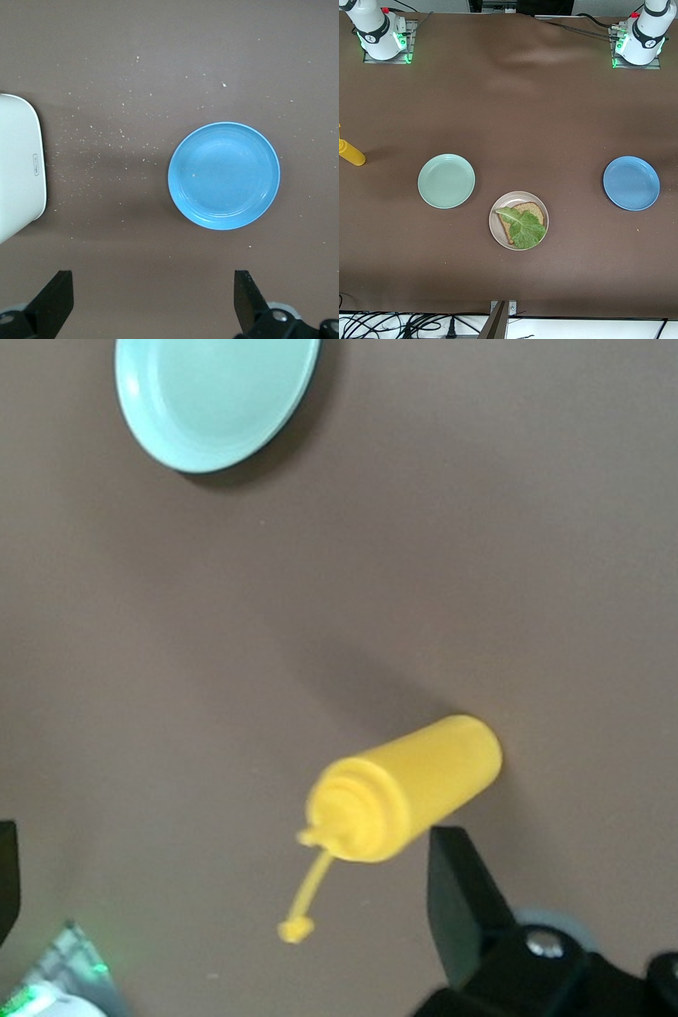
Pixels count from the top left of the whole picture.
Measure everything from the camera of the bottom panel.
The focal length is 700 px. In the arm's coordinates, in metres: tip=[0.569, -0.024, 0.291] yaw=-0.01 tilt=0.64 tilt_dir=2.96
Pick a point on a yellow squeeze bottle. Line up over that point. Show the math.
Yellow squeeze bottle: at (407, 791)
Where the gripper would land: (553, 679)
Offset right in the image ≈ -0.033 m
Offset up in the image ≈ -0.037 m
Image right, in the arm's axes = (cos(yaw), sin(yaw)) = (cos(-0.01), sin(-0.01)) = (1.000, -0.010)
Image up, in the arm's axes = (-sin(yaw), cos(yaw)) = (0.010, 1.000)
Move = offset right × image right + offset up × image up = -0.033 × (1.000, -0.010) + (-0.037) × (0.010, 1.000) = (-0.033, -0.037) m
Goal = tip + move = (0.569, -0.024) + (-0.033, -0.037) = (0.536, -0.061) m
Length of the move = √((-0.033)² + (-0.037)²) = 0.050 m
Lined up already (within 0.02 m)? 0.050 ≥ 0.02, so no
